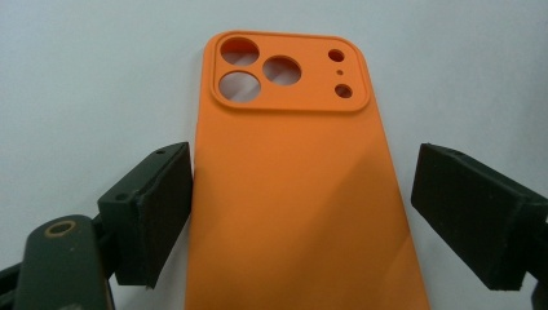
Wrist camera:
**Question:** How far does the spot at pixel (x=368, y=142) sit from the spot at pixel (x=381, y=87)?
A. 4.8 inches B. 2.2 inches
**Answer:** B.

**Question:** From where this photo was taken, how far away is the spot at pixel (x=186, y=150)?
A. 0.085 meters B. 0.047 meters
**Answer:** A.

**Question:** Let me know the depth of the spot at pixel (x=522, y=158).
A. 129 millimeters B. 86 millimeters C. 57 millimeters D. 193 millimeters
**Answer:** A.

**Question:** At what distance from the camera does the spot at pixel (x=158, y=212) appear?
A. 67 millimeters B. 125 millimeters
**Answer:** A.

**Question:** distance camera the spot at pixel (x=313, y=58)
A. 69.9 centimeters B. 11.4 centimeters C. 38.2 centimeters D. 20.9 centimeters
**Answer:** B.

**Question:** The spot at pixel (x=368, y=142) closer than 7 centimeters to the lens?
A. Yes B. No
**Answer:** B.

